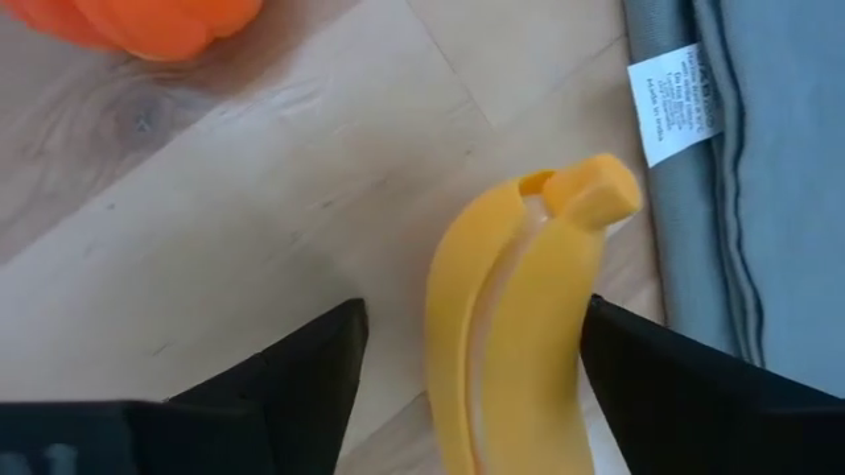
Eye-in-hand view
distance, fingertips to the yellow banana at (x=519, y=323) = 3 cm
